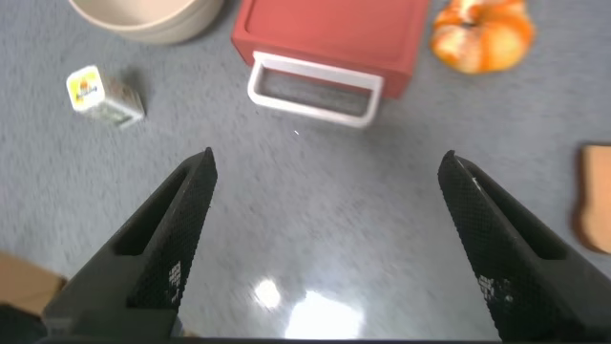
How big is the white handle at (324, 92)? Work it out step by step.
Real size ≈ 15.1 cm
Opposite edges: (250, 77), (378, 103)
Apparent size = sqrt((378 - 250)^2 + (103 - 77)^2) = 131 px
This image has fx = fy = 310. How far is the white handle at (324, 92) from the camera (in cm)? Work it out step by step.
Depth = focal length * real size / apparent size = 310 * 15.1 / 131 = 35.7 cm
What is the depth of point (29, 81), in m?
0.455
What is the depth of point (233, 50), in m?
0.421
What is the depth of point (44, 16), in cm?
46.6
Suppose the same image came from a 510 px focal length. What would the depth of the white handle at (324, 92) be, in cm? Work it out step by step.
Depth = focal length * real size / apparent size = 510 * 15.1 / 131 = 58.8 cm
